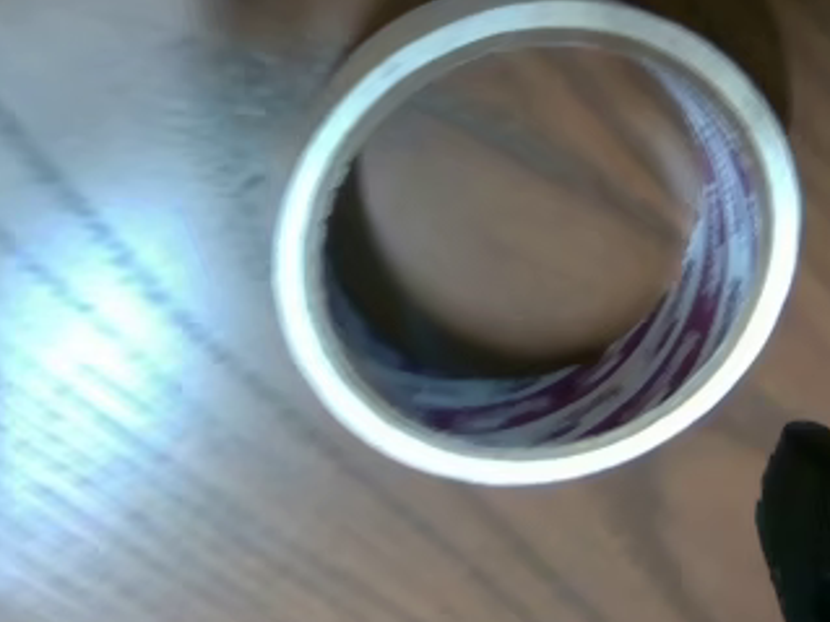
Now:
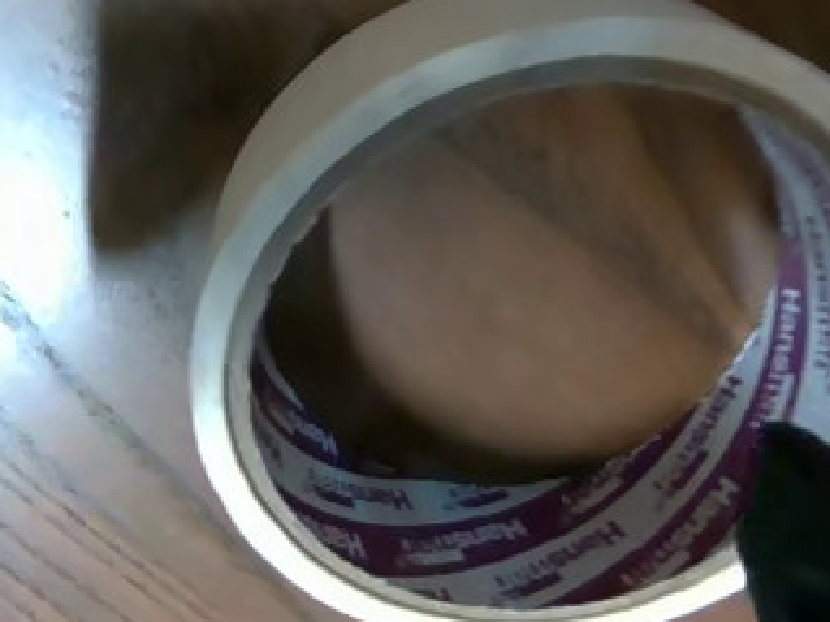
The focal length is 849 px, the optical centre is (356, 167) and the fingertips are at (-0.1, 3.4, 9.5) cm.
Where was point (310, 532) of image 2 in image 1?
[382, 399]
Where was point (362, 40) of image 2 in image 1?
[360, 52]
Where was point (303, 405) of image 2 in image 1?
[372, 330]
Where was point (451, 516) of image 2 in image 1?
[496, 399]
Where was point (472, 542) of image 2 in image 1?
[513, 413]
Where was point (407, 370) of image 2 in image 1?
[445, 296]
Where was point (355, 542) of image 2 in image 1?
[419, 414]
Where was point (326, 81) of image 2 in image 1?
[339, 80]
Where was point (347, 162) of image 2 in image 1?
[356, 127]
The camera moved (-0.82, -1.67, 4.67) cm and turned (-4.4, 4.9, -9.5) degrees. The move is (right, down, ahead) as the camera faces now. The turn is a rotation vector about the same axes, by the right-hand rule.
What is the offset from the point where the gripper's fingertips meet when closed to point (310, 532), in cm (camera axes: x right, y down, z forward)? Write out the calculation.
Match in image 1: (382, 399)
Lens distortion: small
Corrected for the turn = (382, 399) rotated by (4.4, -4.9, 9.5) degrees = (277, 326)
Disparity in y = 326 - 532 = -206 px
Pixels from centre = 326 - 167 = 159 px
Depth = (focal length * move down - pixels from centre * move ahead) / disparity = (849 * (-1.67) - 159 * 4.67) / (-206) = (-1417.83 - 742.53) / (-206) = -2160.36 / (-206) = 10.5 cm
Right of the camera = (x - centre x) * depth / focal length = (310 - 356) * 10.5 / 849 = -0.6 cm
Down from the camera = (y - centre y) * depth / focal length = (532 - 167) * 10.5 / 849 = 4.5 cm
Offset = (right, down, depth) - fingertips = (-0.6, 4.5, 10.5) - (-0.1, 3.4, 9.5) = (-0.5, 1.1, 1.0) cm
Between the fingers? maybe
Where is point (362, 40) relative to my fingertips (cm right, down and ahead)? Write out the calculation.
Match in image 1: (360, 52)
Lens distortion: small
Corrected for the turn = (360, 52) rotated by (4.4, -4.9, 9.5) degrees = (312, -19)
Disparity in y = -19 - 40 = -59 px
Pixels from centre = -19 - 167 = -186 px
Depth = (focal length * move down - pixels from centre * move ahead) / disparity = (849 * (-1.67) - (-186) * 4.67) / (-59) = (-1417.83 - (-868.62)) / (-59) = -549.21 / (-59) = 9.3 cm
Right of the camera = (x - centre x) * depth / focal length = (362 - 356) * 9.3 / 849 = 0.1 cm
Down from the camera = (y - centre y) * depth / focal length = (40 - 167) * 9.3 / 849 = -1.4 cm
Offset = (right, down, depth) - fingertips = (0.1, -1.4, 9.3) - (-0.1, 3.4, 9.5) = (0.2, -4.8, -0.2) cm
Between the fingers? no
